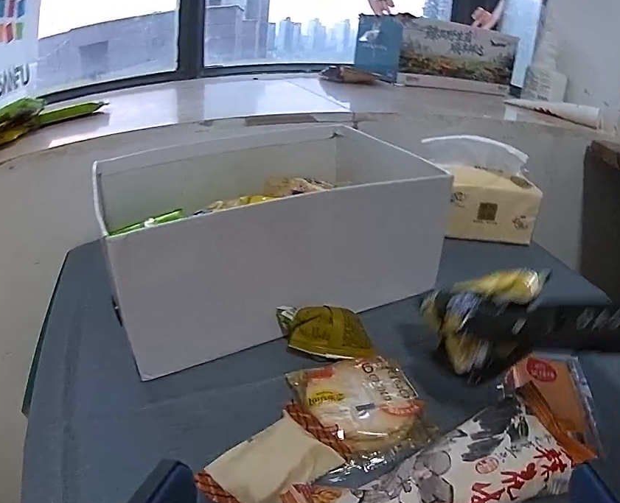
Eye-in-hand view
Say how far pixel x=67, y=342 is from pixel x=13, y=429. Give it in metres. 0.421 meters
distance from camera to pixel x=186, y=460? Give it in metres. 0.258 meters
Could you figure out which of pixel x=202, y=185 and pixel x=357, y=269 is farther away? Pixel x=202, y=185
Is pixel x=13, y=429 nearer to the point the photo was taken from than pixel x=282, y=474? No
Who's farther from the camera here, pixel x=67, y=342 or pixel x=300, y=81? Pixel x=300, y=81
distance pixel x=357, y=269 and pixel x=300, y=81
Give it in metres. 0.619 meters
